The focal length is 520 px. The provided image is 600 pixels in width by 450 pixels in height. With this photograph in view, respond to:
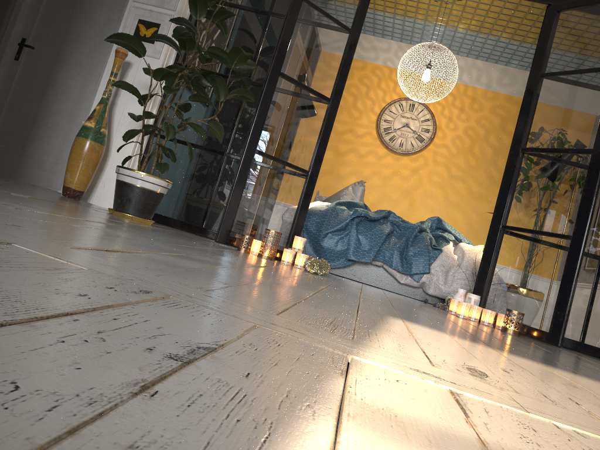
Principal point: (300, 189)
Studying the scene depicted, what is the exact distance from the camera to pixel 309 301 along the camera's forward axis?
59.0 inches

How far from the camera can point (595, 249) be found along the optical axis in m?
3.47

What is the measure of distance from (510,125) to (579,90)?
118 inches

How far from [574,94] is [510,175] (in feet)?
2.17

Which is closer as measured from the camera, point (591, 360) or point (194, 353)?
point (194, 353)

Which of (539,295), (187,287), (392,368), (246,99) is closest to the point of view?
(392,368)

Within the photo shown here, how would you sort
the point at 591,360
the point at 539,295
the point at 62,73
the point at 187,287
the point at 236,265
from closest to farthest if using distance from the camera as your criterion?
the point at 187,287 → the point at 236,265 → the point at 591,360 → the point at 539,295 → the point at 62,73

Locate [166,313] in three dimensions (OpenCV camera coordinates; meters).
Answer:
(-0.19, 0.18, 0.74)

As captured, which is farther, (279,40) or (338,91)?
(338,91)

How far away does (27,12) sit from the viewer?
4.52 m

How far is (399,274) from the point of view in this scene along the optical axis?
3992 millimetres

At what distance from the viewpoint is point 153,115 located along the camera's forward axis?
3.19m

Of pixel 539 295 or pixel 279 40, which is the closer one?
pixel 539 295

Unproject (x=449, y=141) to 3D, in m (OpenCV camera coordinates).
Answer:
(1.83, -0.59, 6.34)

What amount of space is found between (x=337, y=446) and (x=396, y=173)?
6072mm

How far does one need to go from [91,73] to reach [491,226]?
11.2 feet

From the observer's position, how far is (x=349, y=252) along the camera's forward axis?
157 inches

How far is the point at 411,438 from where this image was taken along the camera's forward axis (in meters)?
0.50

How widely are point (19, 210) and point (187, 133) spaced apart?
2402mm

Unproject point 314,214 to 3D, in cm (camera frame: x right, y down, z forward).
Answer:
(12, 20, 420)

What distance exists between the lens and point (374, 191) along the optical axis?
637cm

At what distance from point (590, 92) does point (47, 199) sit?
328 centimetres

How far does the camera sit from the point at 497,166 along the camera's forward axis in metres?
6.23
